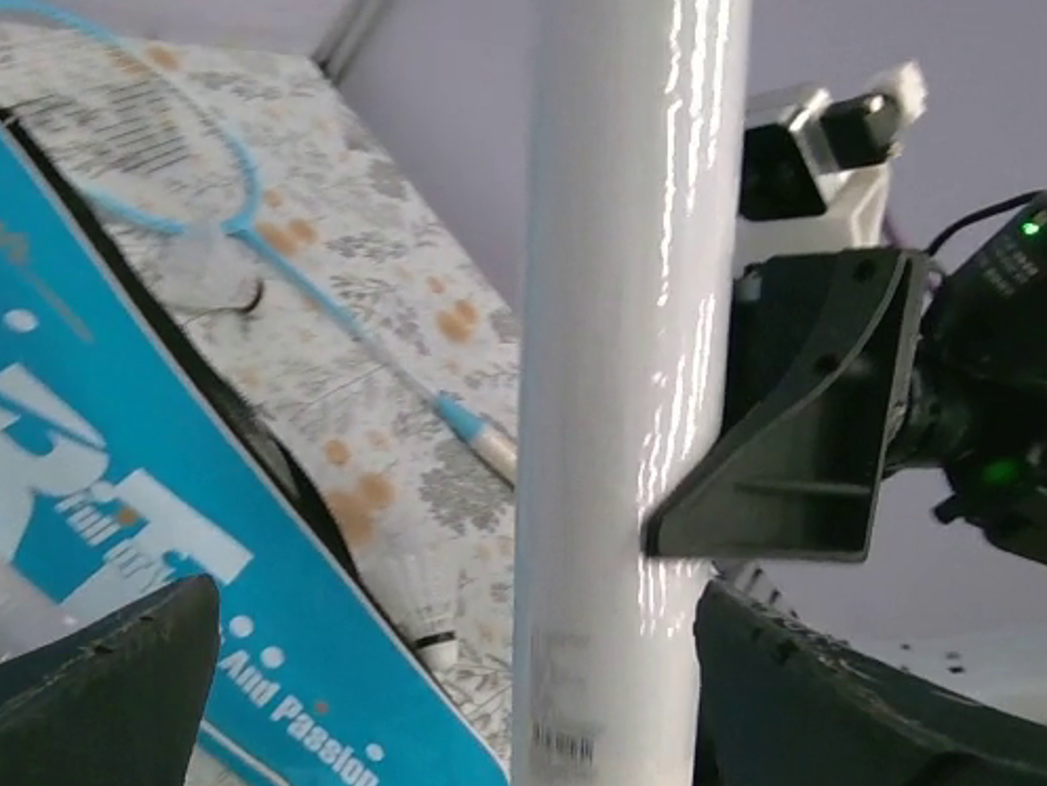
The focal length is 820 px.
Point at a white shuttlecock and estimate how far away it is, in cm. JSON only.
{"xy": [411, 578], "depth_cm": 53.6}
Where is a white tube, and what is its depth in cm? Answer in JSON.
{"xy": [641, 68], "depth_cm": 22.0}
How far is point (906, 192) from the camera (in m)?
0.703
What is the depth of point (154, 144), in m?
0.652
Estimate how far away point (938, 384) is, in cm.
32.1
